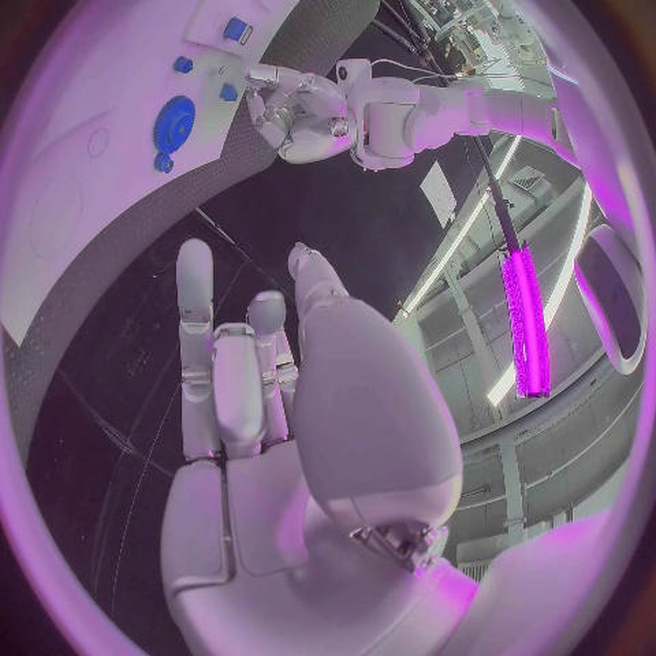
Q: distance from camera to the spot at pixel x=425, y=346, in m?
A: 2.739 m.
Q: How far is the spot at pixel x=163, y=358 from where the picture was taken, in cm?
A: 55.5 cm.
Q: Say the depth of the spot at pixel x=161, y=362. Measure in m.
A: 0.548 m.
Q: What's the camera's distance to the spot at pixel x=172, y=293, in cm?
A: 62.9 cm.
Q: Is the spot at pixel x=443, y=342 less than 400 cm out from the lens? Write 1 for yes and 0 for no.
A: 1
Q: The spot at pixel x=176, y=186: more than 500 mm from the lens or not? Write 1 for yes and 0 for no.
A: 0
